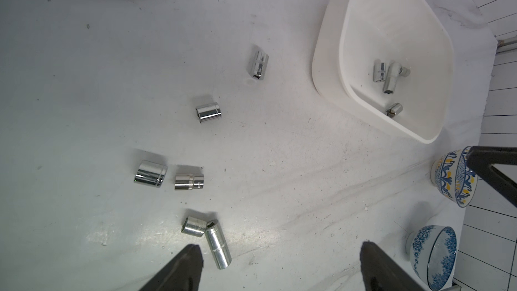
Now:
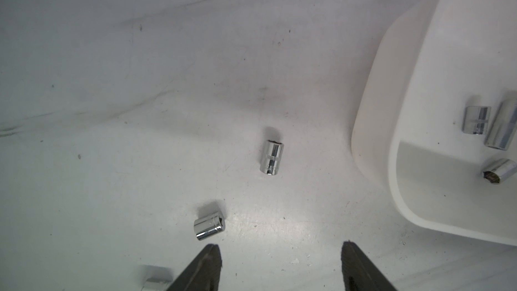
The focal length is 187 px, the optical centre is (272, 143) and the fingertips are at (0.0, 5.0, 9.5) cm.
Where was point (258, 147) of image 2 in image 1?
[247, 59]
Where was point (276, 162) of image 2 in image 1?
[263, 68]
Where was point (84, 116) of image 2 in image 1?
out of view
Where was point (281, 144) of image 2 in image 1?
[267, 55]
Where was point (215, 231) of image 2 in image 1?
[216, 116]
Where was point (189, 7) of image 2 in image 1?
out of view
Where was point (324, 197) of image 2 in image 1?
[294, 111]
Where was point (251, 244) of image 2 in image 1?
[239, 143]
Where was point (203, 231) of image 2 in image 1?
[205, 114]
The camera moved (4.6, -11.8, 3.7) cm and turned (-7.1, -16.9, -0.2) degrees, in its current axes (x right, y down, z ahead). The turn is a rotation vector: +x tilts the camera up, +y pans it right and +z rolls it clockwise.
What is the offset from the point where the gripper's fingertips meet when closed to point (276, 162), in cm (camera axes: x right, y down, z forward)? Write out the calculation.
In image 1: (263, 68)
Lens distortion: small
Without the rotation = (263, 68) rotated by (7.1, 16.9, 0.2) degrees = (321, 37)
Disparity in y = 37 - 162 = -125 px
Pixels from centre = 37 - 143 = -106 px
Depth = (focal length * move down - pixels from centre * move ahead) / disparity = (187 * (-11.8) - (-106) * 3.7) / (-125) = (-2206.6 - (-392.2)) / (-125) = -1814.4 / (-125) = 14.5 cm
Right of the camera = (x - centre x) * depth / focal length = (276 - 272) * 14.5 / 187 = 0.3 cm
Down from the camera = (y - centre y) * depth / focal length = (162 - 143) * 14.5 / 187 = 1.5 cm
From the fingertips = (right, down, depth) - fingertips = (0.3, 1.5, 14.5) - (0.0, 5.0, 9.5) = (0.3, -3.5, 5.0) cm
Between the fingers? no
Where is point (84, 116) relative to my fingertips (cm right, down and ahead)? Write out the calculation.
In image 1: out of view, so can't triangulate
Depth ≈ 13.4 cm
Right of the camera = (x - centre x) * depth / focal length = (84 - 272) * 13.4 / 187 = -13.5 cm
Down from the camera = (y - centre y) * depth / focal length = (116 - 143) * 13.4 / 187 = -1.9 cm
From the fingertips = (right, down, depth) - fingertips = (-13.5, -1.9, 13.4) - (0.0, 5.0, 9.5) = (-13.5, -6.9, 3.9) cm
Between the fingers? no
